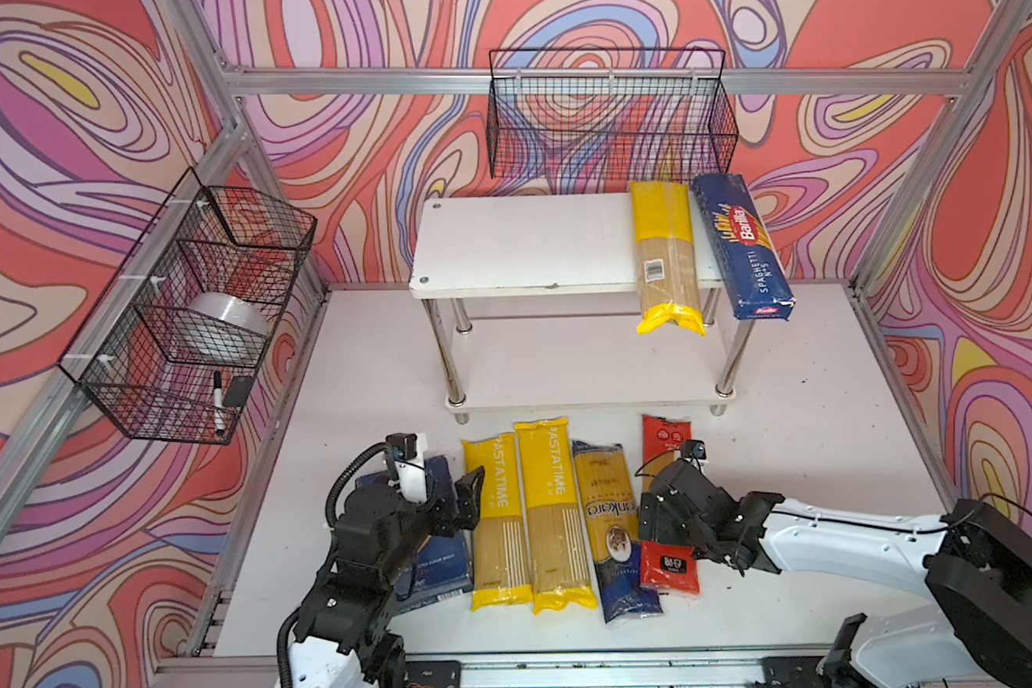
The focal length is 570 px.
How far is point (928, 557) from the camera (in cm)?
46.9
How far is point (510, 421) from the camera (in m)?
1.011
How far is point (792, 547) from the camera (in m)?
0.585
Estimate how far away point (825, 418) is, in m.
1.035
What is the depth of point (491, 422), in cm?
101.1
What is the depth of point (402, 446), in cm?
69.1
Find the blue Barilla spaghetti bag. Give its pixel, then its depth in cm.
(756, 296), 68.8 cm
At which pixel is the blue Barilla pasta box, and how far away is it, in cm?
(441, 566), 78.9 cm
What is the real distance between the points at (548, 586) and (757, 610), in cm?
30.7
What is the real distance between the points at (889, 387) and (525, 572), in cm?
76.3
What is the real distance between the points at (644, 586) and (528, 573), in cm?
17.0
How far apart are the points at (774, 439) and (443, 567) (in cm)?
59.6
